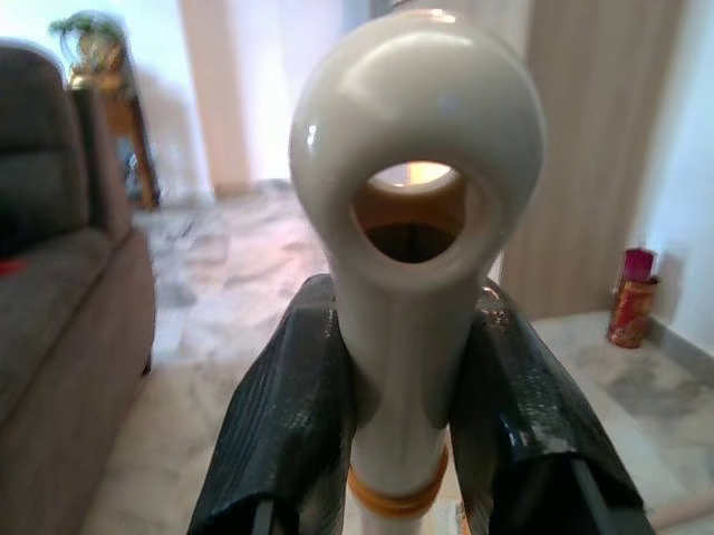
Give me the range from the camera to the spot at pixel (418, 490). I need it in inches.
4

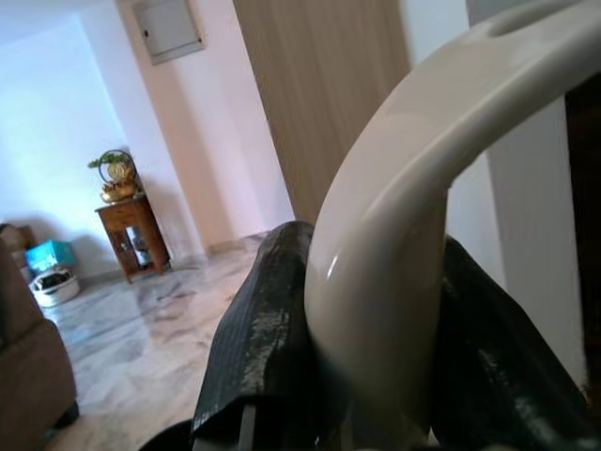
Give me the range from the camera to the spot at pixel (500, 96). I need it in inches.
3

